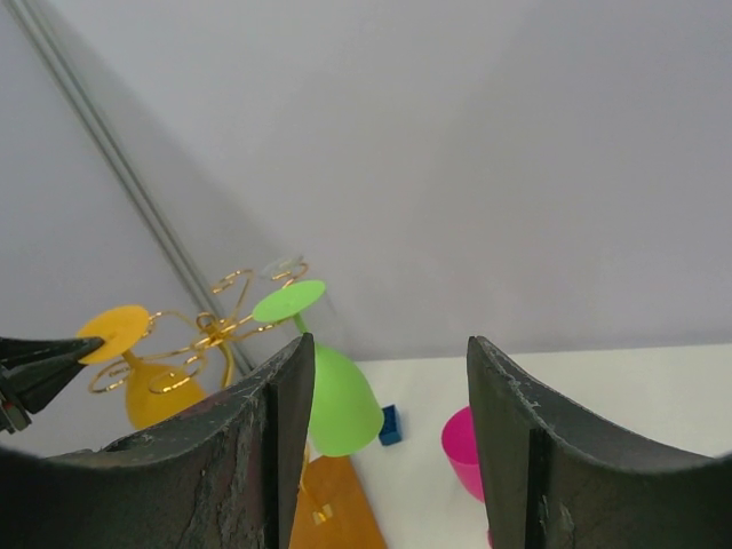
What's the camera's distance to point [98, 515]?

Relative to the camera, point [98, 515] sits at a depth of 4.9 cm.

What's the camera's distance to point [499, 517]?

Relative to the camera, point [499, 517] sits at a depth of 10.0 cm.

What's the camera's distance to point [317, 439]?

Relative to the camera, point [317, 439] sits at a depth of 50.8 cm.

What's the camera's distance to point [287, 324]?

Relative to the camera, point [287, 324] sits at a depth of 49.8 cm.

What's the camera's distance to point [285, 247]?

Relative to the camera, point [285, 247] sits at a depth of 93.0 cm.

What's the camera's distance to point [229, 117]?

Relative to the camera, point [229, 117] sits at a depth of 82.4 cm.

